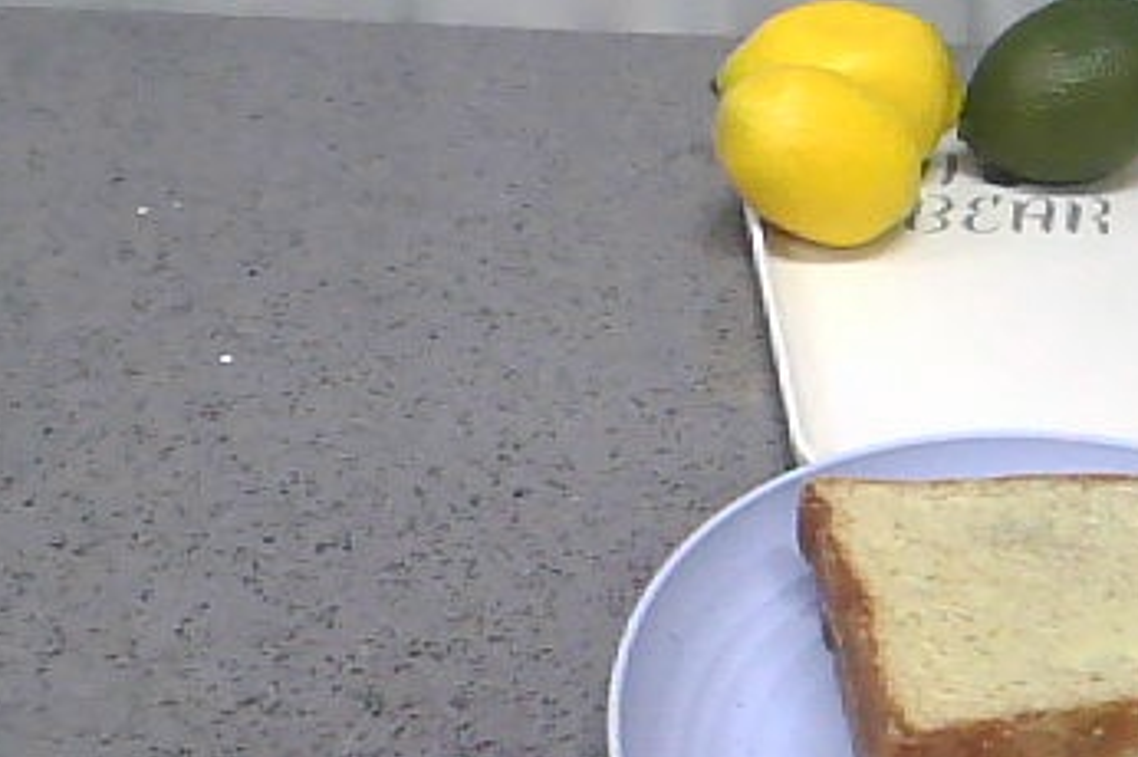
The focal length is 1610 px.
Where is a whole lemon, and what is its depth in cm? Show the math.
Pixel: (817, 153)
Endpoints: (719, 105), (913, 202)
Span in the image = sqrt((913 - 719)^2 + (202 - 105)^2) = 217 px
Physical span: about 7.5 cm
Distance = focal length * physical span / span in the image = 1610 * 7.5 / 217 = 55.6 cm
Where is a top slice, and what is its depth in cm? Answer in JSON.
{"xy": [1031, 626], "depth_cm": 33.4}
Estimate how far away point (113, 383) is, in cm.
48.0
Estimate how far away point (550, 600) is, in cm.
41.8
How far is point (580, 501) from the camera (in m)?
0.453
